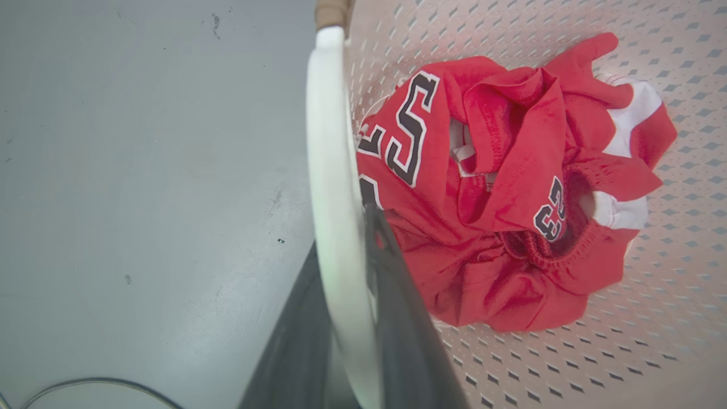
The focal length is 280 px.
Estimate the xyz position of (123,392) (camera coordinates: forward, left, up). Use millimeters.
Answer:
(219, 201, -167)

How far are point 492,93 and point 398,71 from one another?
2.48 inches

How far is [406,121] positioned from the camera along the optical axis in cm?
17.6

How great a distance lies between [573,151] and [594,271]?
0.302 feet

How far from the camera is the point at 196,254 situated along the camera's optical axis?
9.10 inches

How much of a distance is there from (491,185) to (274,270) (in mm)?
182

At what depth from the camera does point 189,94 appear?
0.24 m

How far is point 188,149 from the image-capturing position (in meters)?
0.24

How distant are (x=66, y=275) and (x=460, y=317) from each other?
1.067 ft

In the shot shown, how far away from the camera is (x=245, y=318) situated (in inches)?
9.06

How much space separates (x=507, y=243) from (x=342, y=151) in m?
0.18

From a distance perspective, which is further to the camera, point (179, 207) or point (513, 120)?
point (179, 207)

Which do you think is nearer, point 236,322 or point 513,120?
point 513,120

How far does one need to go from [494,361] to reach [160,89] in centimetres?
33.1

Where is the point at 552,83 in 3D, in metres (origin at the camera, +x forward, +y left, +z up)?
(0.181, -0.125, 0.073)

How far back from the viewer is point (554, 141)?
18.5cm

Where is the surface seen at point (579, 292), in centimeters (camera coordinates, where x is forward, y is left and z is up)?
(20.7, -16.5, -7.6)

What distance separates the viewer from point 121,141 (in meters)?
0.23

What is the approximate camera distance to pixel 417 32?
0.541 ft

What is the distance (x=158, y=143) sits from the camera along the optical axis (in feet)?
0.78

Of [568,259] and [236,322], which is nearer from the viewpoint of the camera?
[568,259]
